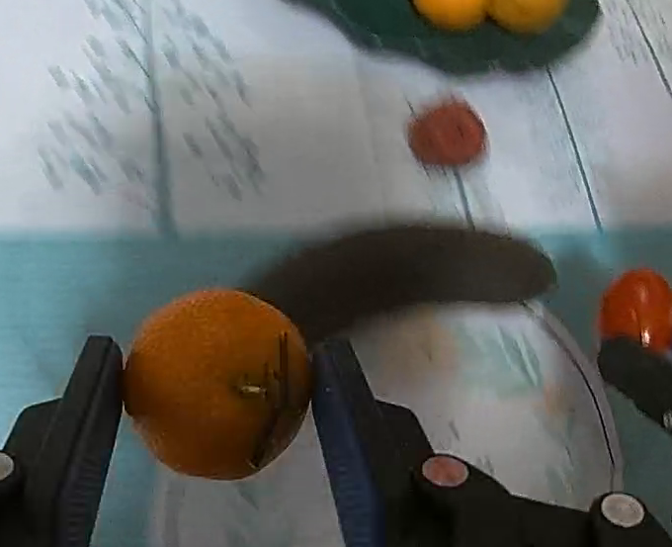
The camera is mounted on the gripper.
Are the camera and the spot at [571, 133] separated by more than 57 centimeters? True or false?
false
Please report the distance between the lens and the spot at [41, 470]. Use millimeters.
72 millimeters, roughly.
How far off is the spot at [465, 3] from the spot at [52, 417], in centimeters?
It comes to 25.5 centimeters.
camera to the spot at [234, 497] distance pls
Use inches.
Somewhere near 7.7 inches.
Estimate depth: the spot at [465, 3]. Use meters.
Somewhere near 0.262 meters.
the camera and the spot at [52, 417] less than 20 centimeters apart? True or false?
true
